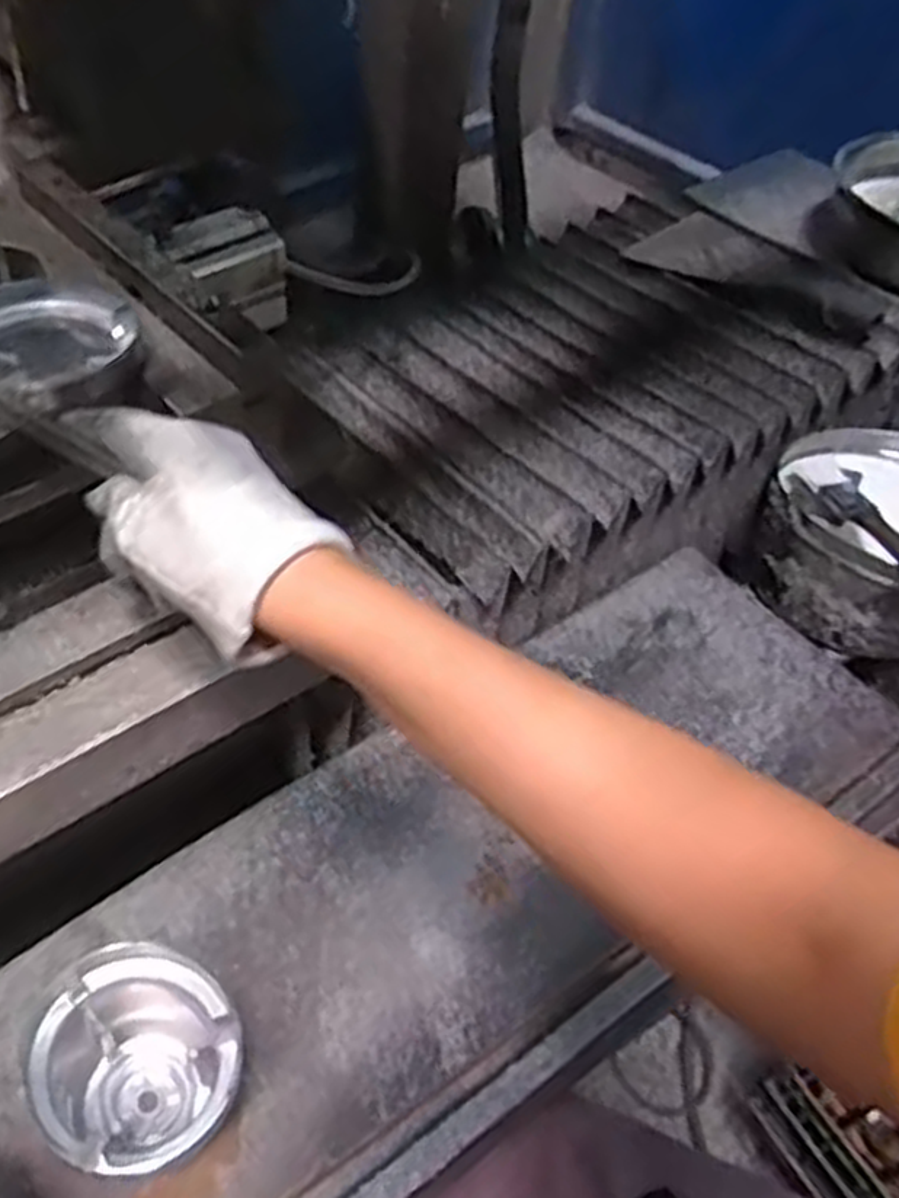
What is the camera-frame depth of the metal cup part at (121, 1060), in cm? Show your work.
Edge pixels: (133, 941), (133, 1179)
Real size across the line of sight: about 10.9 cm
Apparent size = 1179 - 941 = 238 px
Focal length: about 1050 px
Depth = focal length * real size / apparent size = 1050 * 10.9 / 238 = 48.1 cm
